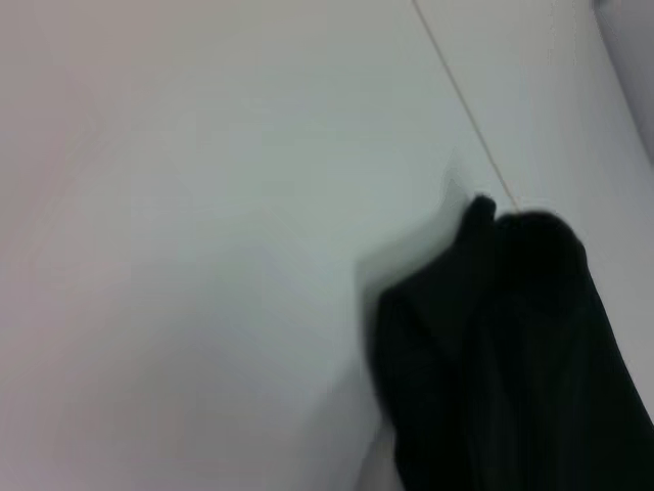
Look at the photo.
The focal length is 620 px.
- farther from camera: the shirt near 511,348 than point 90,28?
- Yes.
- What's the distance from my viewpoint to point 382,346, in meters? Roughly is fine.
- About 0.22 m.
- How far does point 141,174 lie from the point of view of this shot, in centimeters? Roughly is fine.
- About 15 cm.
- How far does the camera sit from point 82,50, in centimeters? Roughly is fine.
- About 15 cm.
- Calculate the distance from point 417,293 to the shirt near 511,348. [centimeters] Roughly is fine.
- About 5 cm.
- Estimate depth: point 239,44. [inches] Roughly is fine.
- About 8 in.
